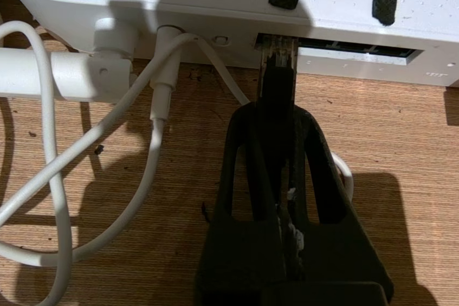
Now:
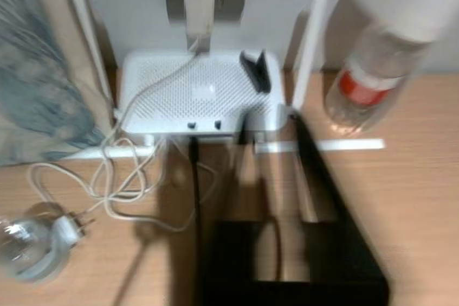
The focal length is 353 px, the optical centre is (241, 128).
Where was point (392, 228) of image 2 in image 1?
out of view
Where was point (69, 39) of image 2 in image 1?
out of view
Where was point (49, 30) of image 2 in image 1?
out of view
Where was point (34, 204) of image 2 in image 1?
out of view
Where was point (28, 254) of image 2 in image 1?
out of view
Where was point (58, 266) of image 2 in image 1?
out of view
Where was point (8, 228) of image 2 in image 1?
out of view
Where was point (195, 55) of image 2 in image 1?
out of view
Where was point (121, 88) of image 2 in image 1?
out of view
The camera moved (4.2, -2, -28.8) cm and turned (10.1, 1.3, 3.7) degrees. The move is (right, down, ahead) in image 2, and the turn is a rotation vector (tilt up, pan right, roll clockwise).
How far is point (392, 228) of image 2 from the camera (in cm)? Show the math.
In image 1: out of view, so can't triangulate
Estimated depth ≈ 40.8 cm
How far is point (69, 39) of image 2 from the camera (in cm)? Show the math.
In image 1: out of view, so can't triangulate
Estimated depth ≈ 28.3 cm
